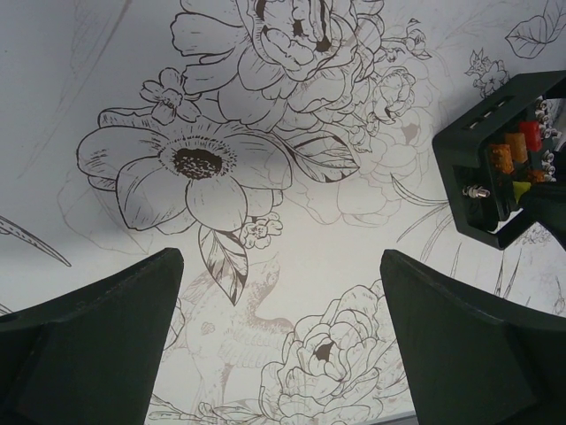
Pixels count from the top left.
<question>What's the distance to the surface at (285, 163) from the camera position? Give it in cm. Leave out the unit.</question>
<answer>18.4</answer>
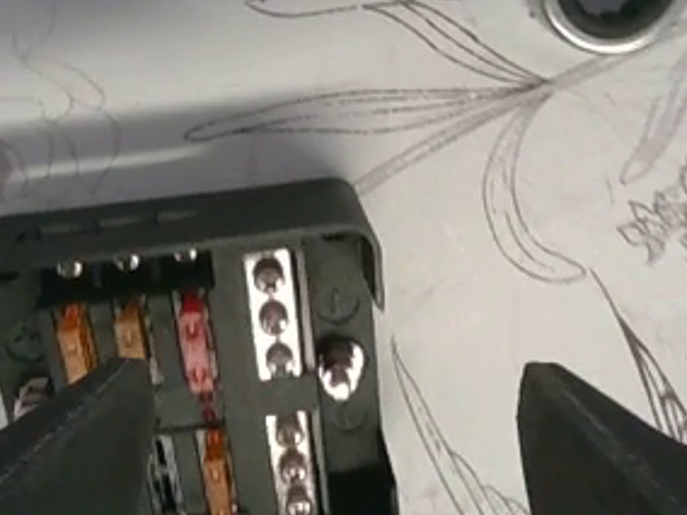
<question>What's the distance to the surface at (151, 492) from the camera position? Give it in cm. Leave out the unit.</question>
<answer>21.7</answer>
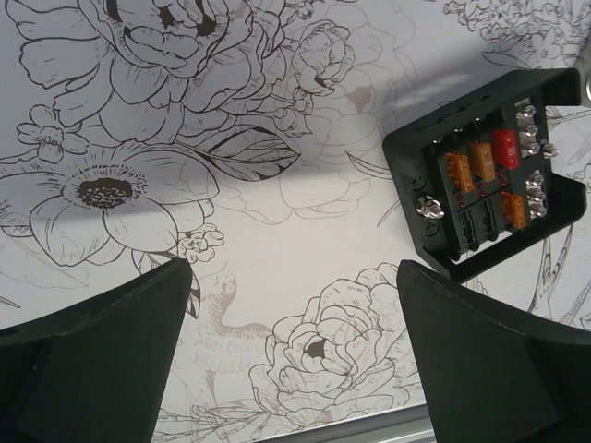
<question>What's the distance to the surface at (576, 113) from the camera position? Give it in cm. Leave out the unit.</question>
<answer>21.2</answer>
